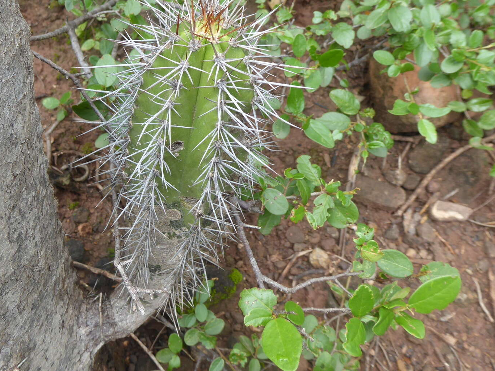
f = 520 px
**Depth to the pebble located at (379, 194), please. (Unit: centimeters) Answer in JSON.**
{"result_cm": 44.3}

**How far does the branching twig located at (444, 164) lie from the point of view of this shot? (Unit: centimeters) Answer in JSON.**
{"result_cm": 44.9}

